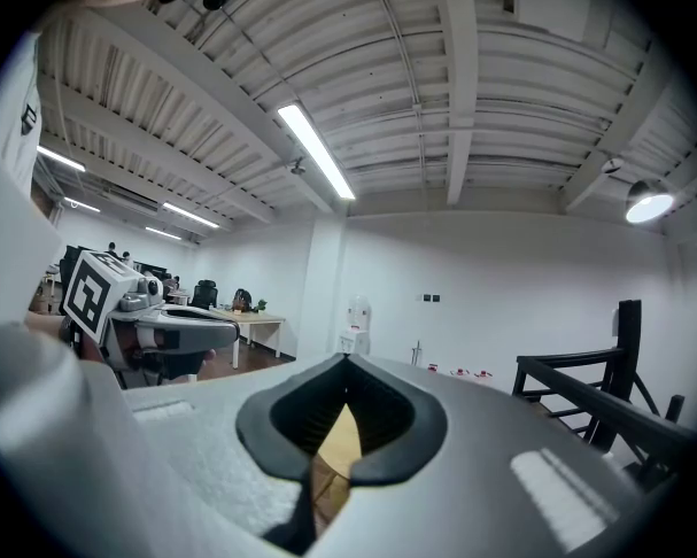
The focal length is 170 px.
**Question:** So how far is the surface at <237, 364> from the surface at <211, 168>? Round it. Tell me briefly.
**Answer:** Around 3.0 meters.

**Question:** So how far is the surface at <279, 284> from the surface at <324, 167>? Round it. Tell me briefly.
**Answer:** Around 2.3 meters.

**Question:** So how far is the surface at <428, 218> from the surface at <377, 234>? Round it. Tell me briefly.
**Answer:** Around 0.8 meters.

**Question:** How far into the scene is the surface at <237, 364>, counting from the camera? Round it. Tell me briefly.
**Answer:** Somewhere near 2.1 meters.

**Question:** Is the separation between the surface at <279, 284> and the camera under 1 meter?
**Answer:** no

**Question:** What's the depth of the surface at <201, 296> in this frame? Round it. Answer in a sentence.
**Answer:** Its depth is about 3.2 meters.

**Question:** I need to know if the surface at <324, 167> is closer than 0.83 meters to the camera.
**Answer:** no

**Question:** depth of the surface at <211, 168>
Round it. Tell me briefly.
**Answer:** 1.9 meters or so.

